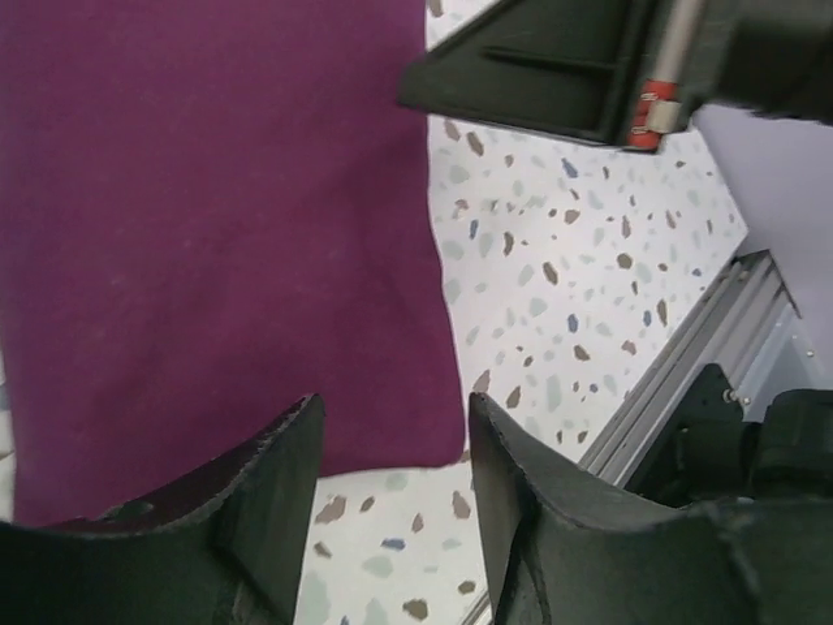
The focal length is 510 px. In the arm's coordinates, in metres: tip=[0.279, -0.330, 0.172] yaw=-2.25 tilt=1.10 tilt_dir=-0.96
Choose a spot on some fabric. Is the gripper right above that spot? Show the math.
Fabric: at (218, 254)
Spot straight below the gripper: (294, 404)
Gap right in the image ≈ -0.041 m
Gap up in the image ≈ 0.066 m
Image right, in the arm's axes = (cos(yaw), sin(yaw)) = (cos(-2.25), sin(-2.25)) = (-0.628, -0.778)
Image up, in the arm's axes = (-sin(yaw), cos(yaw)) = (0.778, -0.628)
Move = gap right * image right + gap up * image up = -0.041 * (-0.628, -0.778) + 0.066 * (0.778, -0.628) = (0.077, -0.010) m
Target = tip + move = (0.279, -0.330) + (0.077, -0.010) = (0.356, -0.340) m
Distance to move = sqrt(0.077^2 + (-0.010)^2) = 0.078 m
Lined up (within 0.02 m)? 0.078 >= 0.02, so no
